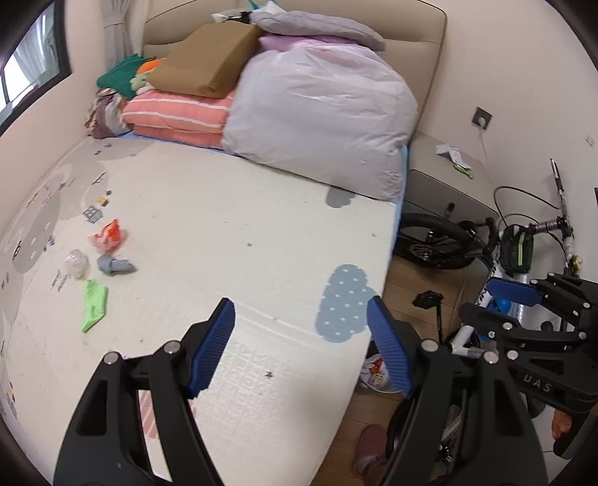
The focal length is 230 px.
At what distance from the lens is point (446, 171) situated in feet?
2.446

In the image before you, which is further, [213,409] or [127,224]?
[127,224]

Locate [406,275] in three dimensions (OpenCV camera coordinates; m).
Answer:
(0.510, 0.160, 1.008)

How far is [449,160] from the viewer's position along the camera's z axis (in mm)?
801

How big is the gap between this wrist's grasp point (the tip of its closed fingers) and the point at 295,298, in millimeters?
288

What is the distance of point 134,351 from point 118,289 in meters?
0.150

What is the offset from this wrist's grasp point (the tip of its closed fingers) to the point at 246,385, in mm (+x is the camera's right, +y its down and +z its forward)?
(-88, 198, 184)

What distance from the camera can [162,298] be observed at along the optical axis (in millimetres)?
386

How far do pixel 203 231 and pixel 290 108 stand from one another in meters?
0.345

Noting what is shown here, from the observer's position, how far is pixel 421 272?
3.349 ft

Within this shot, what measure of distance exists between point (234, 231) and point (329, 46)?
50.8cm

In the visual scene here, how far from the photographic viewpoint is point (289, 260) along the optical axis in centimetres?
45.6

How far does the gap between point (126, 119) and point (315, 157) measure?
869 mm

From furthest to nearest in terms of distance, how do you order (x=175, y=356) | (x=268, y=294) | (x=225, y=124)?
(x=225, y=124)
(x=268, y=294)
(x=175, y=356)

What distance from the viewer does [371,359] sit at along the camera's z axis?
73.9cm

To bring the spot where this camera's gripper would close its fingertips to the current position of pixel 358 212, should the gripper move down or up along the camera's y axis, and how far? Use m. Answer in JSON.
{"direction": "up", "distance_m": 0.108}

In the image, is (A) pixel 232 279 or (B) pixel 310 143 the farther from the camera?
(B) pixel 310 143

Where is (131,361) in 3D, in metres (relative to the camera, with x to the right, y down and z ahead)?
(-0.073, 0.052, 0.069)

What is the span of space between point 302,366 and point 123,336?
14.03 inches

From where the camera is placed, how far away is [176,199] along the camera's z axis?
0.537 m

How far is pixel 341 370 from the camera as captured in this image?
1.102 feet

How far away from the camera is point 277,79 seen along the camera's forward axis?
0.434 metres

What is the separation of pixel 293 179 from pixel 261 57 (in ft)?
1.228

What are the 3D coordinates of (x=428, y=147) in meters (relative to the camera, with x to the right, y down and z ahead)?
(0.564, -0.417, 0.837)

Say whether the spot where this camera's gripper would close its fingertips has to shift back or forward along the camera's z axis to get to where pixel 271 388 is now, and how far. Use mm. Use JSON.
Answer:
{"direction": "forward", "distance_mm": 184}

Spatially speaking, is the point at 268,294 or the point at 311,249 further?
the point at 311,249

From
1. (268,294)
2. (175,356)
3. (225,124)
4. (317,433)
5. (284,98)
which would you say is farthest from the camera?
(225,124)
